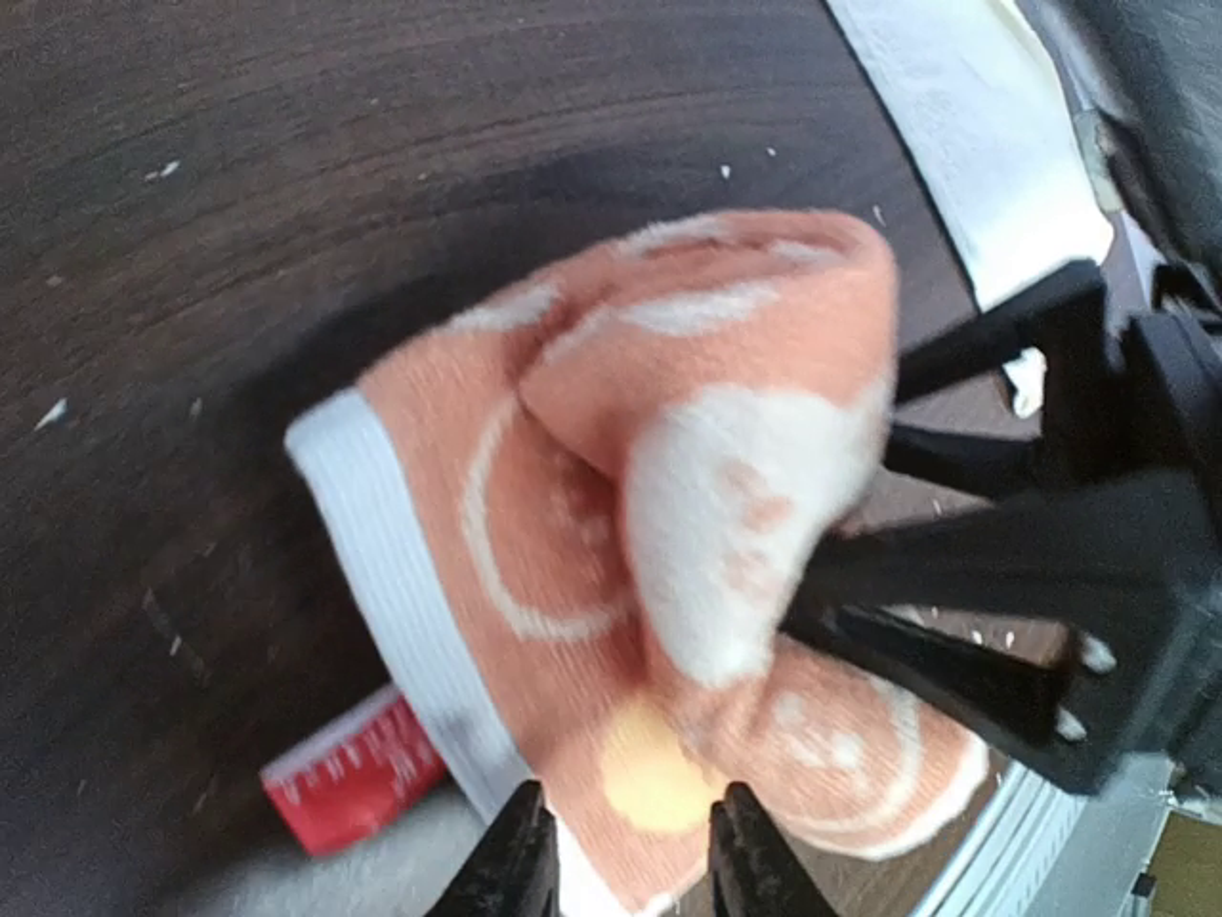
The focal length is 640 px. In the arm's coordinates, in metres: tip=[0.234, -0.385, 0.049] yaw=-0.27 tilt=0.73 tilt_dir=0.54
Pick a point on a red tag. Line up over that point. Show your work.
Red tag: pixel (354, 774)
Where the gripper would land: (603, 790)
Offset right in the picture ≈ -0.041 m
Offset up in the picture ≈ 0.004 m
Picture right, in the arm's axes = (cos(yaw), sin(yaw)) = (cos(-0.27), sin(-0.27)) = (0.964, -0.267)
Picture up, in the arm's axes = (-sin(yaw), cos(yaw)) = (0.267, 0.964)
Move = offset right × picture right + offset up × picture up = -0.041 × (0.964, -0.267) + 0.004 × (0.267, 0.964) = (-0.038, 0.015) m
Target = tip + move = (0.234, -0.385) + (-0.038, 0.015) = (0.196, -0.370) m
Distance to move = √((-0.038)² + 0.015²) = 0.041 m
Lined up before the move (within 0.02 m)? 0.041 ≥ 0.02, so no
